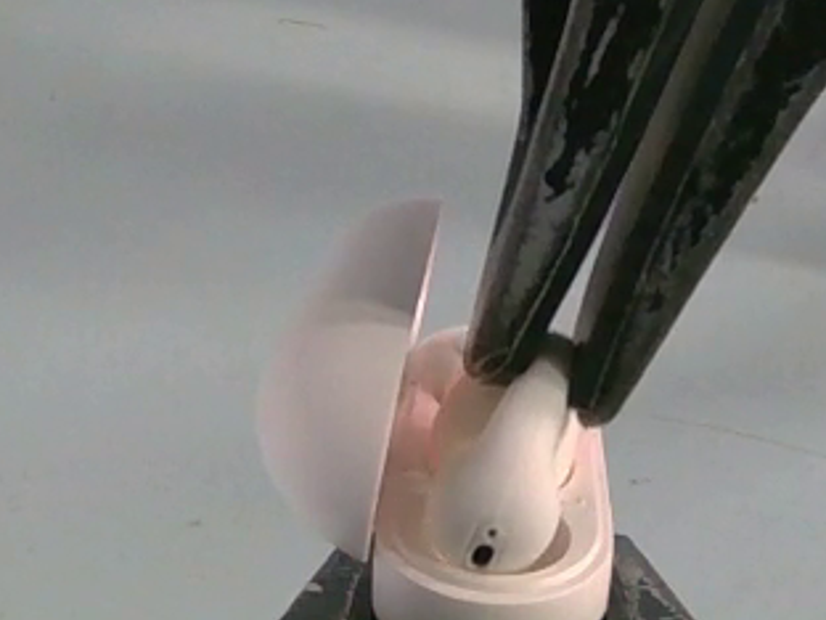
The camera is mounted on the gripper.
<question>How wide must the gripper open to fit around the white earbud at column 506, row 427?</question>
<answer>about 14 millimetres</answer>
